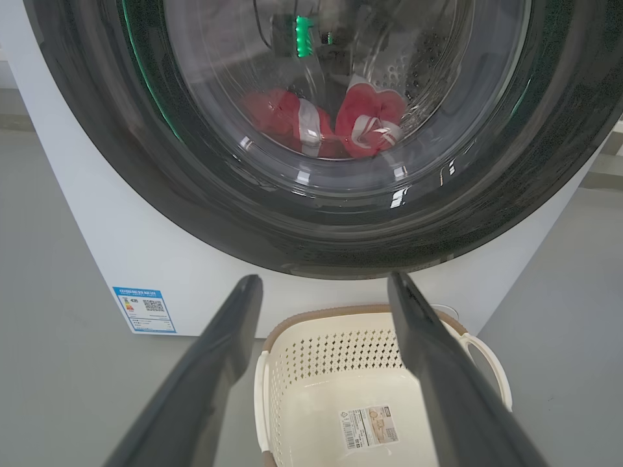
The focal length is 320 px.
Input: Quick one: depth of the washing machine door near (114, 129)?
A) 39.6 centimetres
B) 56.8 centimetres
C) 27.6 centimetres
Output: C) 27.6 centimetres
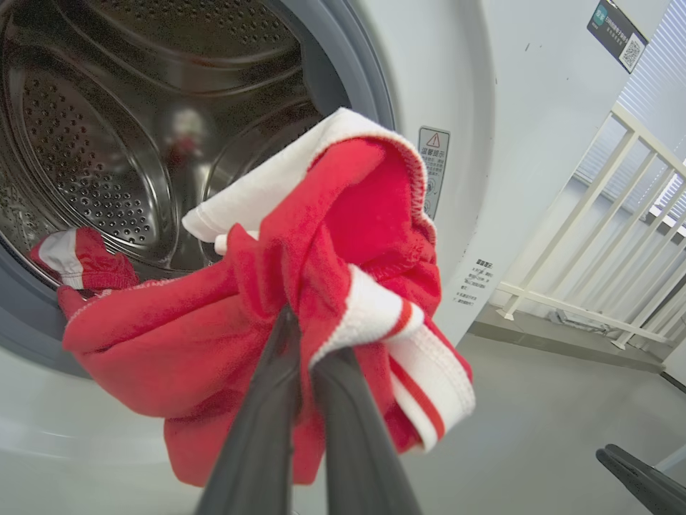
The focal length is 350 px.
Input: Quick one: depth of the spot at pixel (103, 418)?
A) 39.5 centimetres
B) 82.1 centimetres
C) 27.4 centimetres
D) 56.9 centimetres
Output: C) 27.4 centimetres
